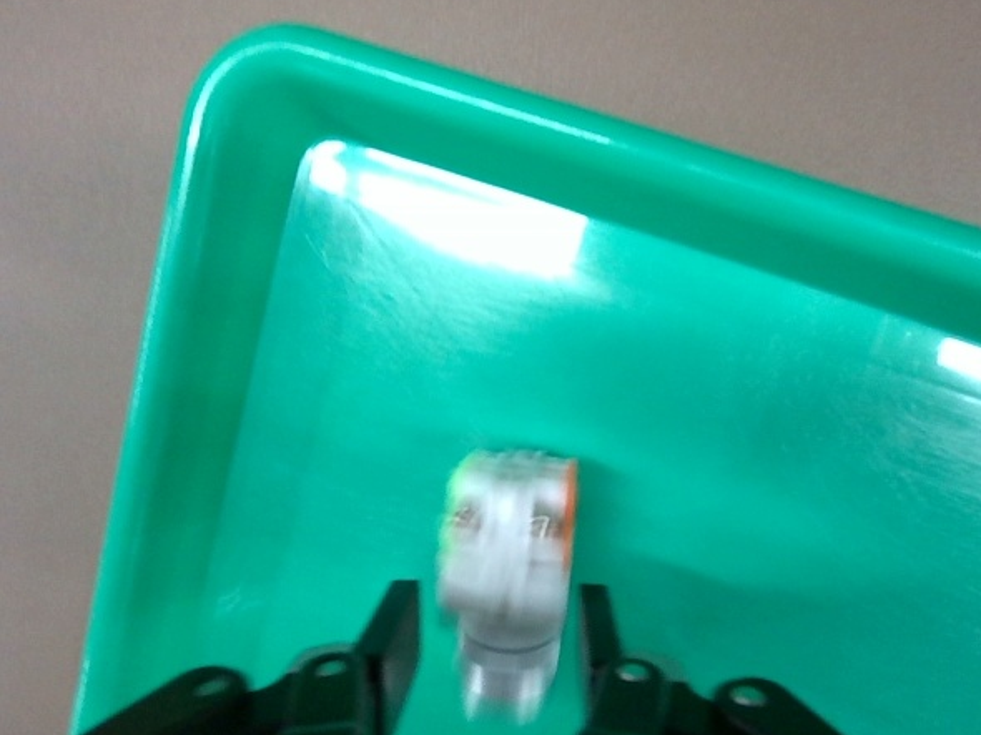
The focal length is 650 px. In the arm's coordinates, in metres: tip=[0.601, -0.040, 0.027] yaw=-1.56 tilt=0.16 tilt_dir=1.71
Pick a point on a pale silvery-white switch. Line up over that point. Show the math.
Pale silvery-white switch: pixel (507, 579)
Where the gripper would land: (496, 644)
Gap right in the image ~ 0.004 m
Gap up in the image ~ 0.020 m
Image right, in the arm's axes = (cos(yaw), sin(yaw)) = (cos(-1.56), sin(-1.56)) = (0.011, -1.000)
Image up, in the arm's axes = (-sin(yaw), cos(yaw)) = (1.000, 0.011)
Move = gap right * image right + gap up * image up = 0.004 * (0.011, -1.000) + 0.020 * (1.000, 0.011) = (0.020, -0.004) m
Target = tip + move = (0.601, -0.040) + (0.020, -0.004) = (0.621, -0.044) m
Distance to move = sqrt(0.020**2 + (-0.004)**2) = 0.02040 m
Lined up before the move (within 0.02 m)? 0.02040 >= 0.02, so no
